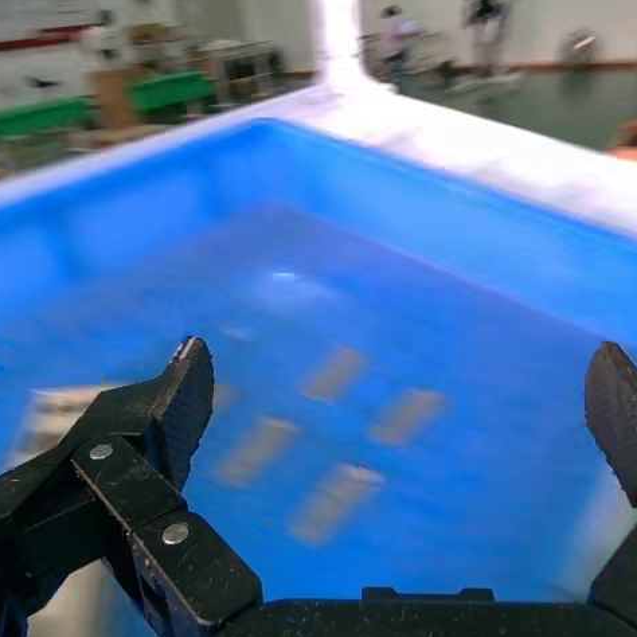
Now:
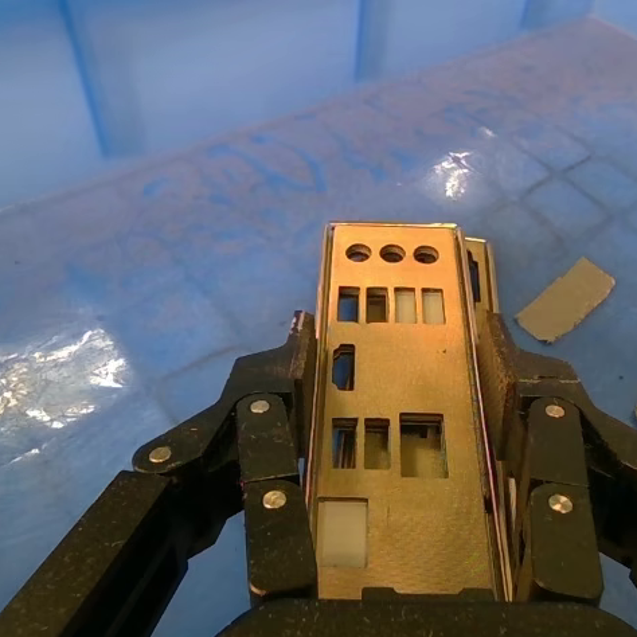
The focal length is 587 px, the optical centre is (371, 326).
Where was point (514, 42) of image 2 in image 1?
[203, 228]
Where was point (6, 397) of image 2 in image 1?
out of view
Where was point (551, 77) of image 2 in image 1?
[226, 250]
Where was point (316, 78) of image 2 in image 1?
[31, 290]
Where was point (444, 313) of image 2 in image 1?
hidden
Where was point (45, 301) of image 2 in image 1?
out of view
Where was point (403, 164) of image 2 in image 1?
[97, 339]
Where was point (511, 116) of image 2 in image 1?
[187, 287]
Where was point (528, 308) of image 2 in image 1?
hidden
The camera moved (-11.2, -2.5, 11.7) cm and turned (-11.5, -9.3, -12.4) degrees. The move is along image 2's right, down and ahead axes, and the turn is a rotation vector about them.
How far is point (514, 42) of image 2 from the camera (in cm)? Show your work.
In image 1: (203, 228)
Lens distortion: small
Without the rotation = (203, 228) rotated by (11.5, 9.3, 12.4) degrees = (333, 81)
Parallax in x = 333 - 514 = -181 px
Pixels from centre = 333 - 371 = -38 px
Depth = (focal length × move right - pixels from centre × move ahead) / parallax = (587 × (-11.2) - (-38) × 11.7) / (-181) = (-6574.4 - (-444.6)) / (-181) = -6129.8 / (-181) = 33.9 cm
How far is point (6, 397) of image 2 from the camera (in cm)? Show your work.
In image 1: out of view, so can't triangulate
Depth by eye ≈ 16.2 cm
